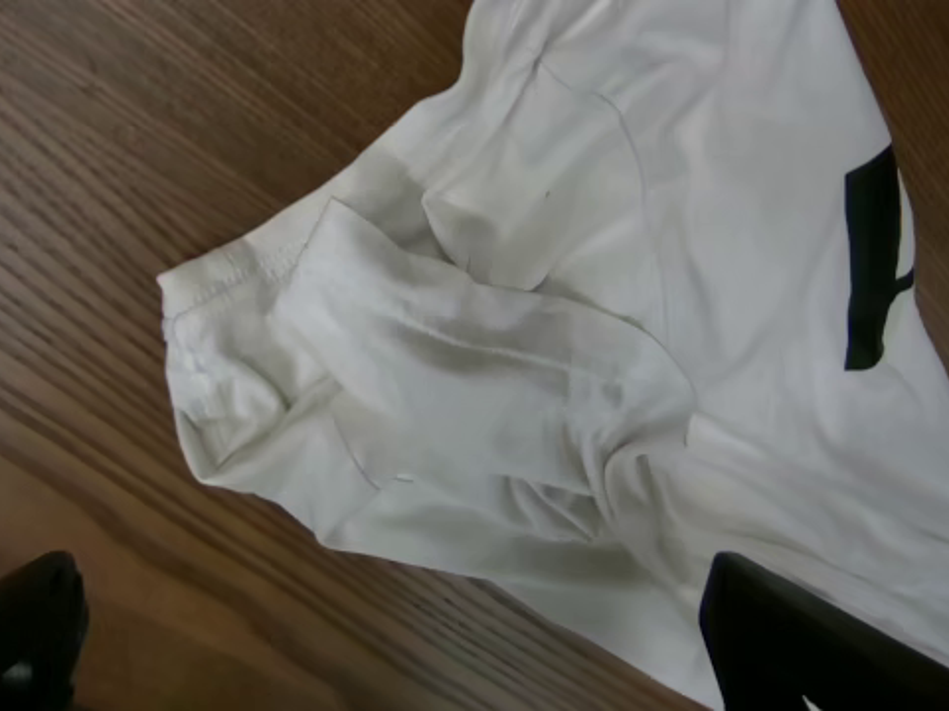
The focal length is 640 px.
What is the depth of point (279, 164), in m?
0.199
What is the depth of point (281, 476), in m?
0.248
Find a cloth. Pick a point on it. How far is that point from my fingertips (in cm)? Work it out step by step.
Where the fingertips would meet: at (393, 584), depth ≈ 9.5 cm
Cloth: at (552, 358), depth ≈ 24.0 cm
Forward = object depth − fingertip depth = 24.0 − 9.5 = 14.5 cm
Right of the fingertips ≈ 5.8 cm
Down from the fingertips ≈ -3.3 cm
Total distance = √(forward² + right² + down²) = √(14.5² + 5.8² + (-3.3)²) = 16.0 cm
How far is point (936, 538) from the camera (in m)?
0.309
